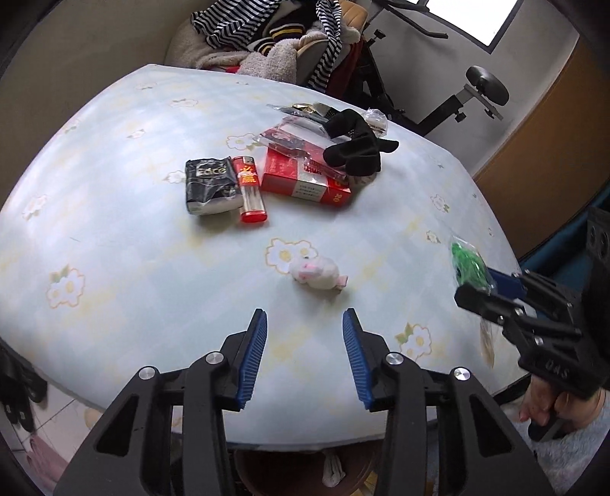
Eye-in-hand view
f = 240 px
> Can you tell how far the white fluffy toy seen at (316, 272) is from the camera, in mm? A rough figure will do. Just the number. Write 'n/a' for anything that's not in the picture.
165
> Can you tell if point (447, 158) is more than 800mm away from the camera?
no
> How far does the camera sit from point (294, 160), in mm? A rough figure will do. Just the number.
222
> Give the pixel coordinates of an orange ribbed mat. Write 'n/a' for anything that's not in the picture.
n/a
